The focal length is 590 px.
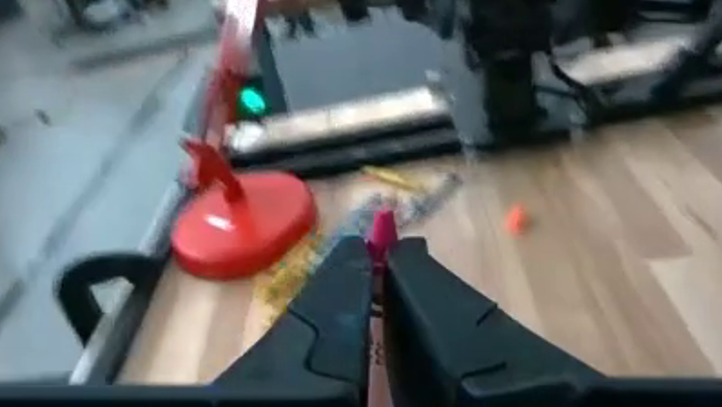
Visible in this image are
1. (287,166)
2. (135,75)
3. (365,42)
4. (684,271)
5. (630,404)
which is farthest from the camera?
(135,75)

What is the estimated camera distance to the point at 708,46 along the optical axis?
1.860 ft

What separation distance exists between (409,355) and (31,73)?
5.688m

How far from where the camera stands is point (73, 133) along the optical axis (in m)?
3.434

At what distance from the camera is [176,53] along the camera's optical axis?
4361mm

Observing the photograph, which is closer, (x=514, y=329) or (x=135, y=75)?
(x=514, y=329)

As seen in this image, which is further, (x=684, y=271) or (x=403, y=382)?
(x=684, y=271)

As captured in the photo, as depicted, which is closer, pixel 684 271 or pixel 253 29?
pixel 684 271

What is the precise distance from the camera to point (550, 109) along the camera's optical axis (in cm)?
62.4

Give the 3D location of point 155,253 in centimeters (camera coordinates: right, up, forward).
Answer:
(-20.2, -4.8, 56.5)

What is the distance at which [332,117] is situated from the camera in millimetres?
756

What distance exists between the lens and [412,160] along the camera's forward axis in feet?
2.089

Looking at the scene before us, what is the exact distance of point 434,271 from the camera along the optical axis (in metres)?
0.091

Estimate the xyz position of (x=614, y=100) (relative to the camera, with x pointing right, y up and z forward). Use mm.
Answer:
(255, 105, 606)

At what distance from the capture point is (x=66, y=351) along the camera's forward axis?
5.958 ft

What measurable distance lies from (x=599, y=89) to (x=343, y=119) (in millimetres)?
295

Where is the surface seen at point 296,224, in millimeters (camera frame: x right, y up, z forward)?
(-61, -19, 552)

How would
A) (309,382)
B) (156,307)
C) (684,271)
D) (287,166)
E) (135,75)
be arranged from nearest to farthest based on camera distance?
(309,382) → (684,271) → (156,307) → (287,166) → (135,75)

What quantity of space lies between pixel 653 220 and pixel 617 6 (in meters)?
0.264

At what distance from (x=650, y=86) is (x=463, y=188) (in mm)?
216

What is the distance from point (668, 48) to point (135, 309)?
0.649 metres

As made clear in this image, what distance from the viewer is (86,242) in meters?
2.354

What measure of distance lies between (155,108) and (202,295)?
321.6 centimetres
